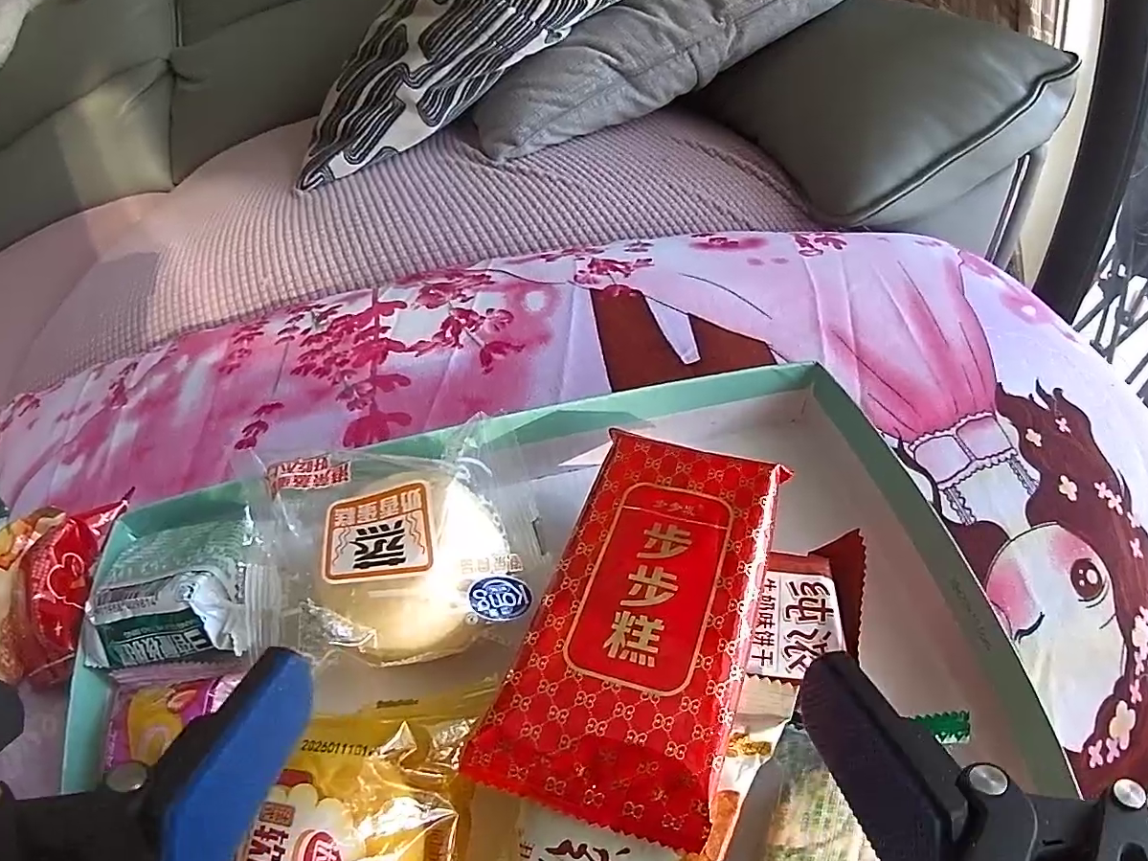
camera to the long red patterned packet near <607, 726> distance pls
Give it in centimetres.
~12.8 cm
Before the grasp: does the long red patterned packet near <607, 726> fit within a 2.7 cm grip aperture?
nope
Along the viewing direction, how far away is the yellow Swiss roll packet near <347, 860>? Give it in centimetres.
~10.4 cm
